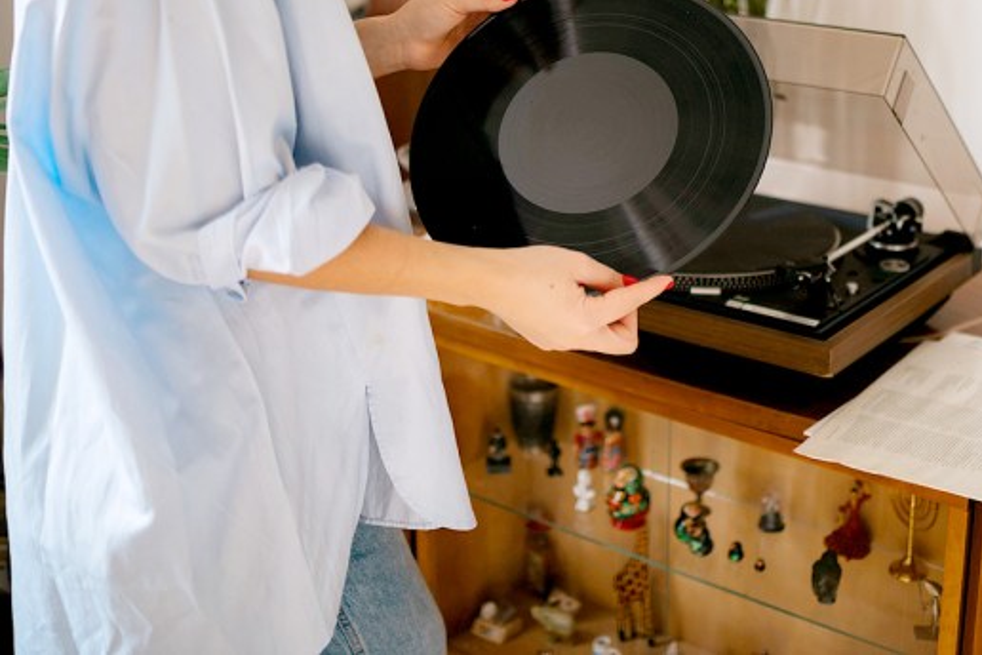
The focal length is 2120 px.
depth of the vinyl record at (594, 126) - 66.5 inches
